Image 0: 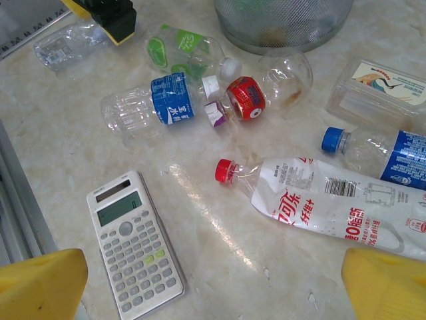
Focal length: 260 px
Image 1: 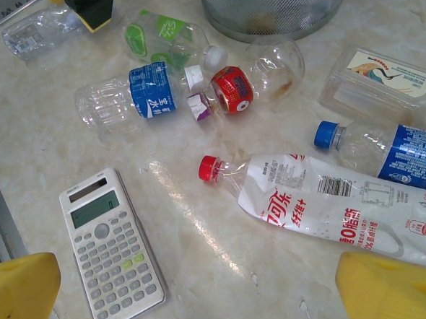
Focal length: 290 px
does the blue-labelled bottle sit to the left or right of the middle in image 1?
right
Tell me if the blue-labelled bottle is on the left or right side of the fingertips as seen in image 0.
right
